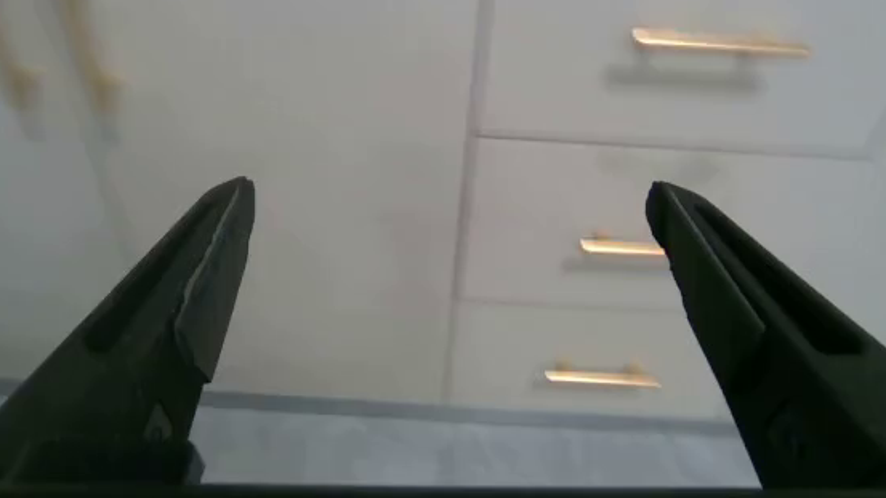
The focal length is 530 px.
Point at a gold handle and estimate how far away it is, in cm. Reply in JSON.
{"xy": [651, 39], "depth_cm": 52.7}
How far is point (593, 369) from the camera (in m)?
0.835
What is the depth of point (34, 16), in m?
0.547
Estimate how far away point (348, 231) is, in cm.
70.2
